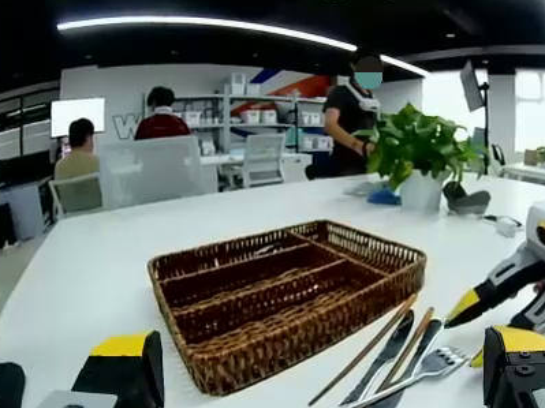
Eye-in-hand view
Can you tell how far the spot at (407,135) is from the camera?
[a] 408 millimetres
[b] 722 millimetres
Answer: [b]
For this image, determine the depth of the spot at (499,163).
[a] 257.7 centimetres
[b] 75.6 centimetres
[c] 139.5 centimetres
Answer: [a]
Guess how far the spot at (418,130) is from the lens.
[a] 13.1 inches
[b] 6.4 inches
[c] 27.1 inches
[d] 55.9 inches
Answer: [c]
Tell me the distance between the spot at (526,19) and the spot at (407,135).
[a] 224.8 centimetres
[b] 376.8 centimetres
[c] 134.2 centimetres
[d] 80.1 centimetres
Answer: [b]
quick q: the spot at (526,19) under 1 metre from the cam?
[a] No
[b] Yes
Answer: [a]
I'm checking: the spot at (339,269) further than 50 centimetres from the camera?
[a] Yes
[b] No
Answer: [b]
